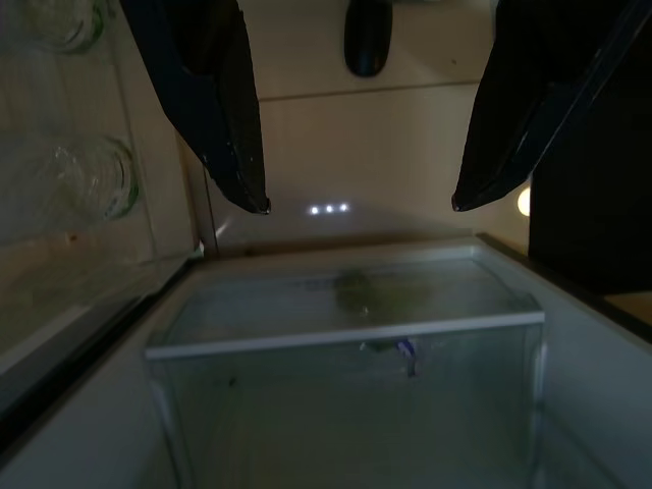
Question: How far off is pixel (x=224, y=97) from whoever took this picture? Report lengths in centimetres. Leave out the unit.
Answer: 7.2

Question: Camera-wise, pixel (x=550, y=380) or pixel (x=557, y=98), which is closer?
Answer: pixel (x=557, y=98)

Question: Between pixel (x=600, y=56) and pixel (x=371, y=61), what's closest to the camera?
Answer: pixel (x=600, y=56)

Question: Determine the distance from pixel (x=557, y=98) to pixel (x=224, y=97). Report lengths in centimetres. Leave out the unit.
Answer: 5.6

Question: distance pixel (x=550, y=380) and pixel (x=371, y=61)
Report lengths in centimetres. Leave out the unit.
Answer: 51.6

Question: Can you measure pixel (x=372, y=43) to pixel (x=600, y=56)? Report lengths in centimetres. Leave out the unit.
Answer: 64.8

